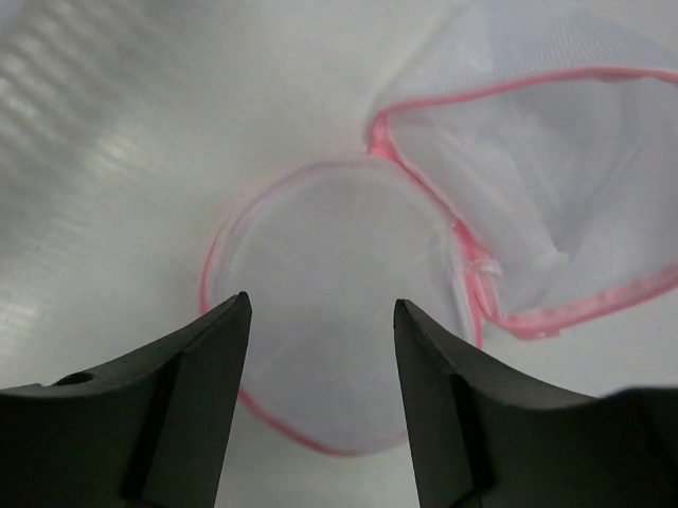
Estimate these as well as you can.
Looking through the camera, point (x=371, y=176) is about 244 mm away.
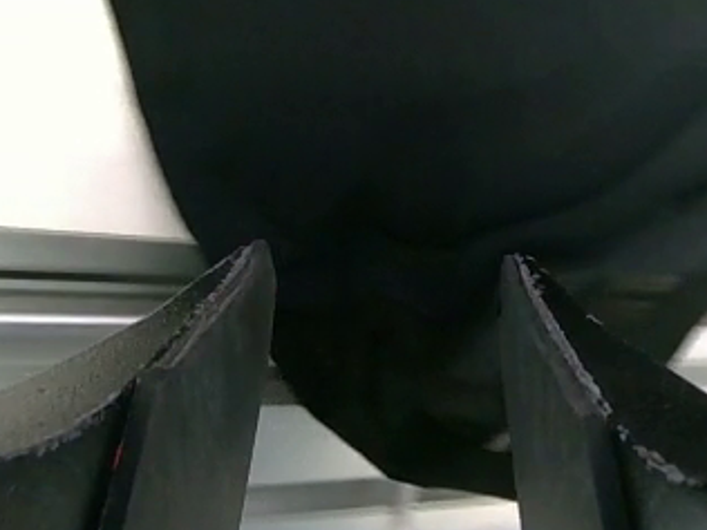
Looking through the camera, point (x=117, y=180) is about 175 mm away.
